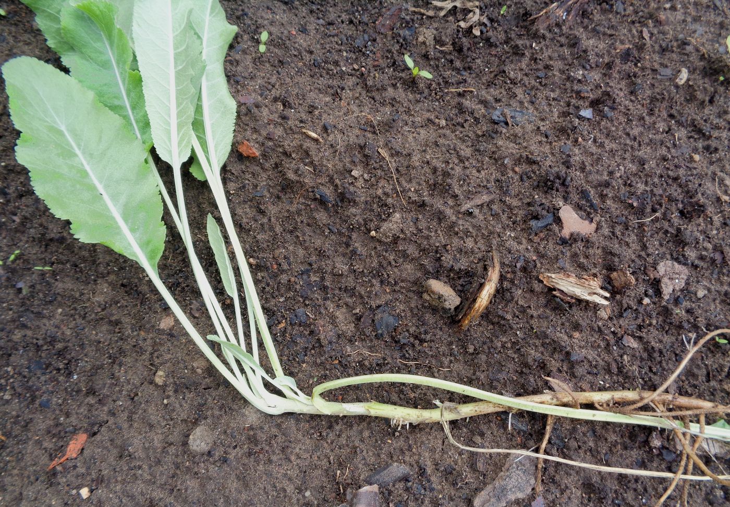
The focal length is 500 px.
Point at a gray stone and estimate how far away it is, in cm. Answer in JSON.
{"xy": [388, 475], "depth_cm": 28.6}
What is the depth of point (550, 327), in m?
0.304
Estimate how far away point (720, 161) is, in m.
0.336
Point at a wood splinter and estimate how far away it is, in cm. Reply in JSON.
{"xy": [482, 296], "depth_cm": 29.9}
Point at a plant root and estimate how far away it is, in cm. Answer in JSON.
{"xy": [542, 453], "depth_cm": 28.5}
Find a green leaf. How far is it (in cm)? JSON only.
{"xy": [256, 366], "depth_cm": 27.8}
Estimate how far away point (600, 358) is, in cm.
30.2
